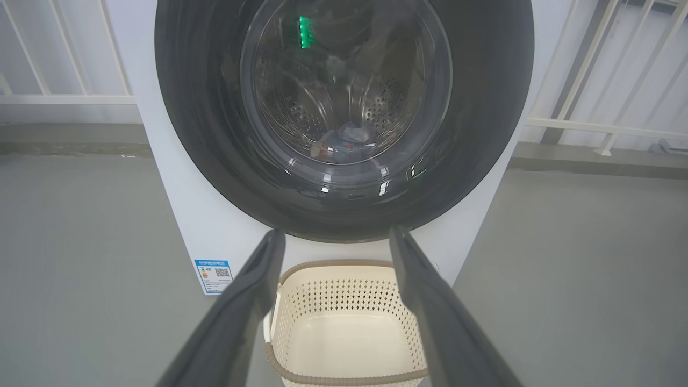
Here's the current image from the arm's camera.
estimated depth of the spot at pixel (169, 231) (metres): 0.737
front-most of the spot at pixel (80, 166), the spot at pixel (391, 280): spot at pixel (391, 280)
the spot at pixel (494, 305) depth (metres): 0.602
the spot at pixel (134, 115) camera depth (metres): 1.020
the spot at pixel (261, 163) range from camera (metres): 0.402
